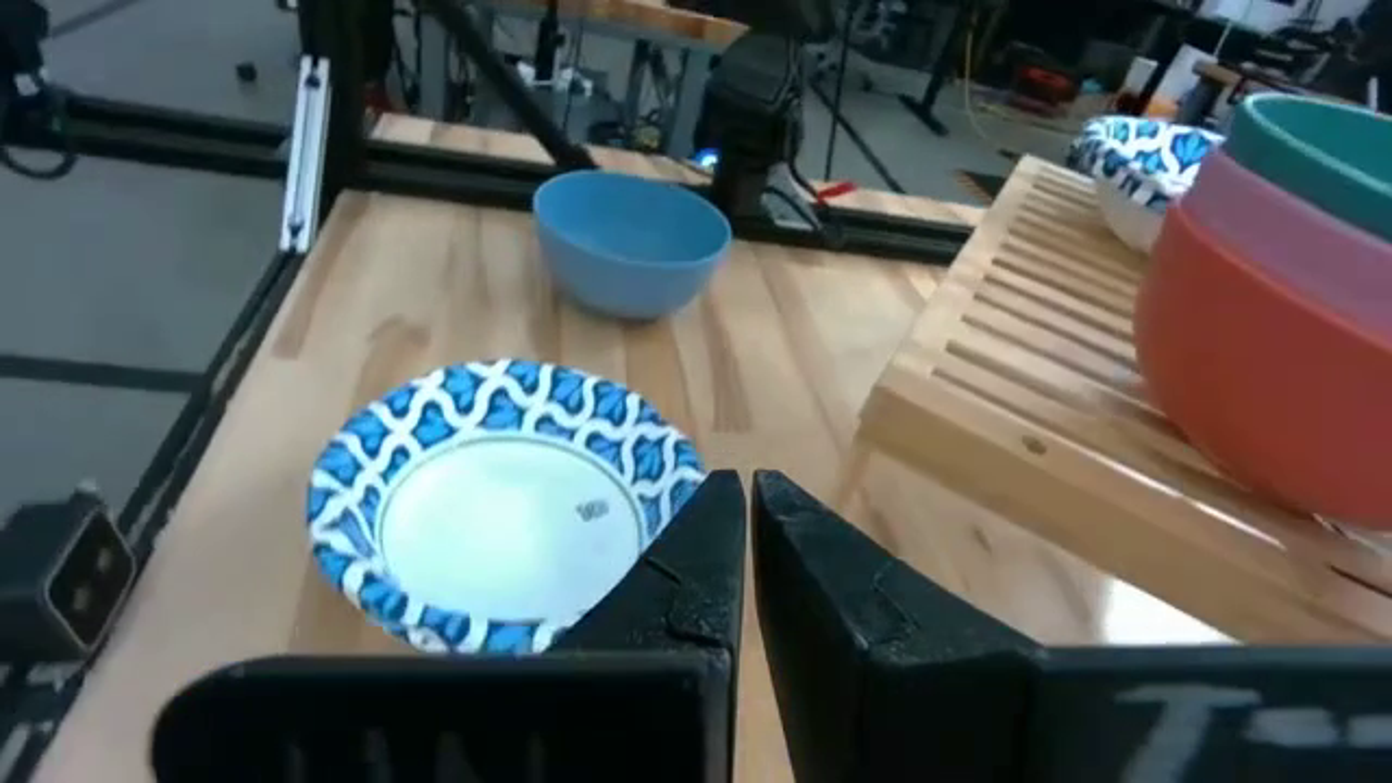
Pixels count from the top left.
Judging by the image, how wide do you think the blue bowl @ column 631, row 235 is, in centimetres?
Around 12.9 centimetres, I'd say.
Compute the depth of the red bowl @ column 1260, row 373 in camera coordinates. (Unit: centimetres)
Depth: 20.0 centimetres.
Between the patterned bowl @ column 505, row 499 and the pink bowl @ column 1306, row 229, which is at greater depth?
The patterned bowl, I'd say.
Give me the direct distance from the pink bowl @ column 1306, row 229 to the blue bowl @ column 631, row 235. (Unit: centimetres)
That's roughly 46.4 centimetres.
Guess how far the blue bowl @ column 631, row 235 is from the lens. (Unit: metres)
About 0.589 metres from the camera.
